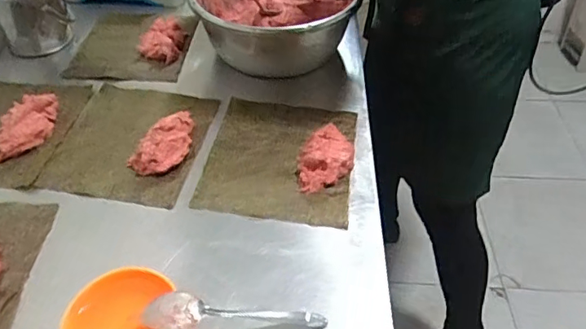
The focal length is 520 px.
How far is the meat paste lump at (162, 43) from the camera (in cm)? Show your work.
Edges: (138, 41), (187, 40)
Actual size ≈ 8.3 cm
Size in pixels = √((187 - 138)² + (41 - 40)²) = 49 px
Depth = focal length · actual size / size in pixels = 520 · 8.3 / 49 = 88.1 cm
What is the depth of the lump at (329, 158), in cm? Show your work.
Edges: (326, 124), (325, 188)
Actual size ≈ 8.1 cm
Size in pixels = √((326 - 325)² + (188 - 124)²) = 64 px
Depth = focal length · actual size / size in pixels = 520 · 8.1 / 64 = 65.8 cm
